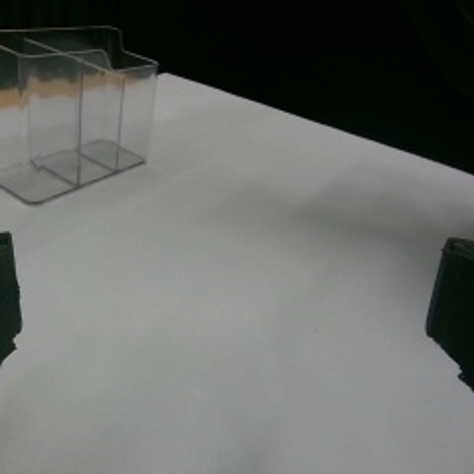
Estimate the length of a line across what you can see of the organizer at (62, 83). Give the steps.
Real size ≈ 12.5 cm
Edge pixels: (62, 27), (68, 191)
Size in the image = √((68 - 62)² + (191 - 27)²) = 164 px
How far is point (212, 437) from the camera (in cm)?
17.8
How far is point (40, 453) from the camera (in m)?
0.16
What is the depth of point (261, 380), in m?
0.21
